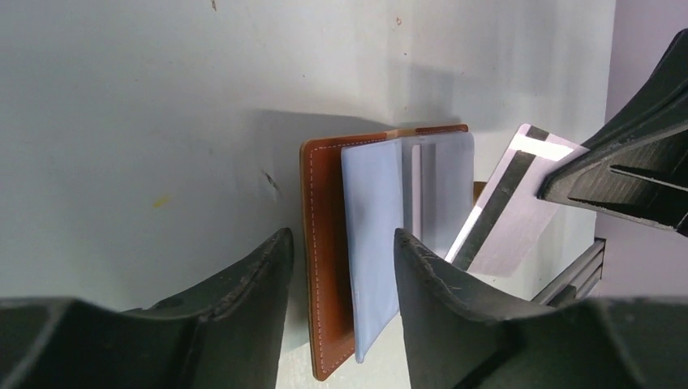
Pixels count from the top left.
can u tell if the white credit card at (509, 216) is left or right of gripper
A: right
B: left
A

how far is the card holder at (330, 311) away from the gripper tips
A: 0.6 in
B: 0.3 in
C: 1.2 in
C

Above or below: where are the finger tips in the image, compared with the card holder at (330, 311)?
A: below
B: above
B

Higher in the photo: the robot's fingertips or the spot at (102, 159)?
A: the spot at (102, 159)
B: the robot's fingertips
A

